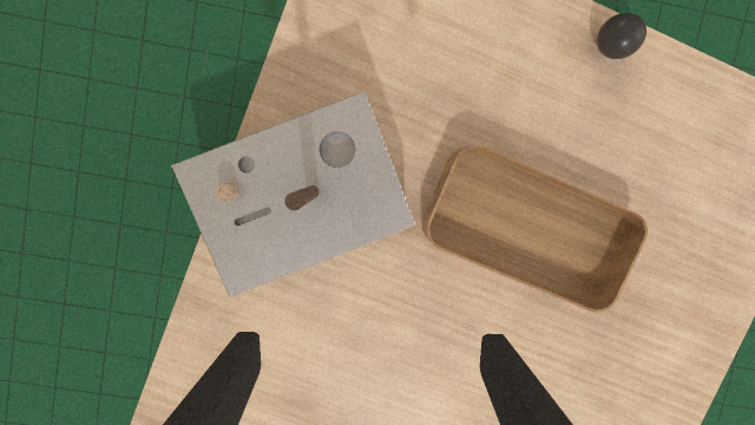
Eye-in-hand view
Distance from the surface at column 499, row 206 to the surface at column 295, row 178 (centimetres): 14
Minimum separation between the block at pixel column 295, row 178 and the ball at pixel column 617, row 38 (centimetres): 15
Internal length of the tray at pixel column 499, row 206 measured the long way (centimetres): 13
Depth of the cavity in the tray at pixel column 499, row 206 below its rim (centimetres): 2
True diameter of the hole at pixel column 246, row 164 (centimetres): 1
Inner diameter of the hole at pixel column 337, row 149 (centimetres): 2
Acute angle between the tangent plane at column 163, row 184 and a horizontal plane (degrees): 0
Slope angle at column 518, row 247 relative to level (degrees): 0
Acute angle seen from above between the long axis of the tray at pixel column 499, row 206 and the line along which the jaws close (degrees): 22
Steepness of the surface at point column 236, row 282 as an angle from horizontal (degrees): 0
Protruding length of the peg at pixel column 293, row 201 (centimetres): 7
